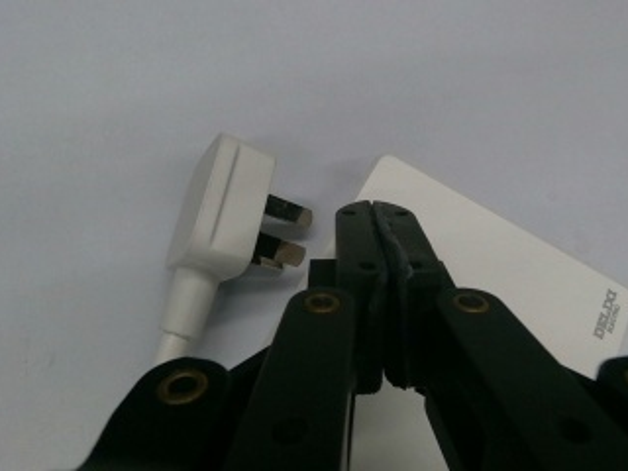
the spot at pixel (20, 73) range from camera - 152 millimeters
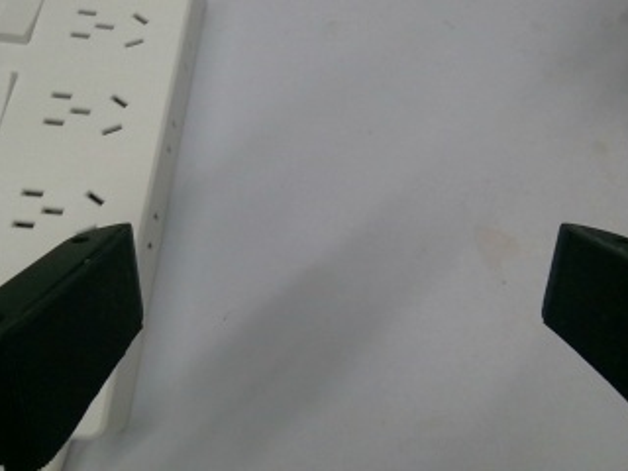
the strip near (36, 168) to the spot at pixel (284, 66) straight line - 124 millimeters
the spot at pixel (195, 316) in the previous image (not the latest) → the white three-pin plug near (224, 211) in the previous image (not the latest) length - 29 millimeters
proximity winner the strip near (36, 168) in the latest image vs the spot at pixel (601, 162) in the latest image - the strip near (36, 168) in the latest image
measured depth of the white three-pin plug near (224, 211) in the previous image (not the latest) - 107 millimeters
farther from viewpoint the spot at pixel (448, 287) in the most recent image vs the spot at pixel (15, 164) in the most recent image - the spot at pixel (448, 287) in the most recent image
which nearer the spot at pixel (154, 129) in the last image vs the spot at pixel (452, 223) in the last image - the spot at pixel (154, 129) in the last image
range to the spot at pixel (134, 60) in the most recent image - 184 millimeters
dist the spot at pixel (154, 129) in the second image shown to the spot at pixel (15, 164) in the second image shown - 54 millimeters
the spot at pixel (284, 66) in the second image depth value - 220 millimeters
